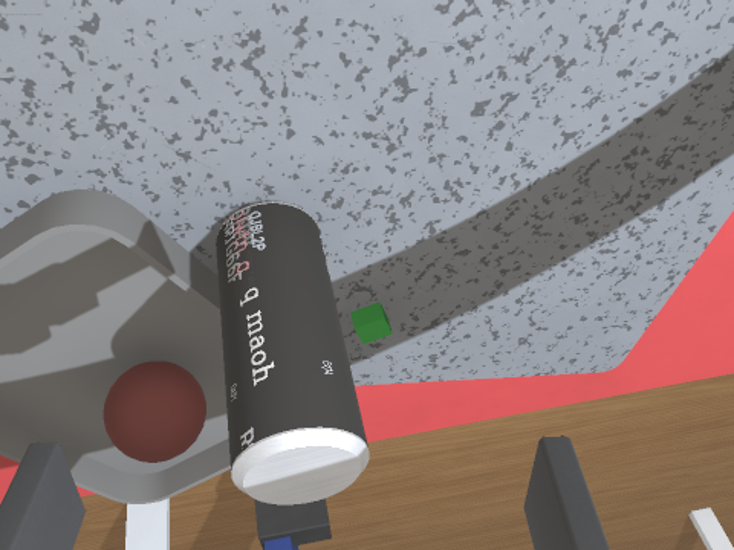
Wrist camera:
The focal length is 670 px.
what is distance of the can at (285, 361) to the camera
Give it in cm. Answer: 25.7 centimetres
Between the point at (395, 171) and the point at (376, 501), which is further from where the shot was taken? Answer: the point at (376, 501)
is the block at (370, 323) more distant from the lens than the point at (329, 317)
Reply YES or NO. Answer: YES
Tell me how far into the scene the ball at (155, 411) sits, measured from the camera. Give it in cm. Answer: 35.2 centimetres
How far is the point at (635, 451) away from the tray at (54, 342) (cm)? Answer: 246.8 centimetres
